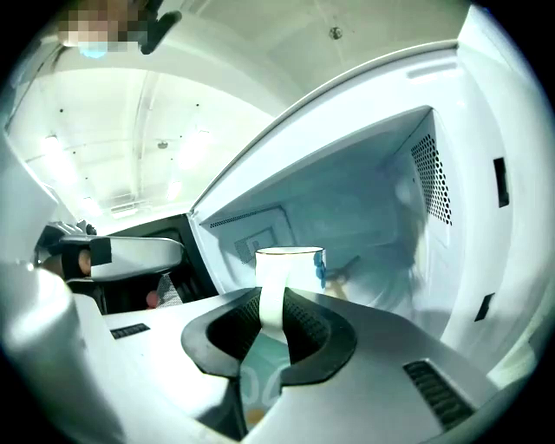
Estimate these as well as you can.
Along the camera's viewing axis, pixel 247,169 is 10cm out.
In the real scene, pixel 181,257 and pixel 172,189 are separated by 469cm, point to point.
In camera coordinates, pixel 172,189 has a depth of 339cm.
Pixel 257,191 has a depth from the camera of 12cm.
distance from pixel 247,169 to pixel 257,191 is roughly 2cm
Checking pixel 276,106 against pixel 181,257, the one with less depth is pixel 181,257.
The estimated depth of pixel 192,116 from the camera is 209cm.
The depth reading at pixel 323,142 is 6cm.
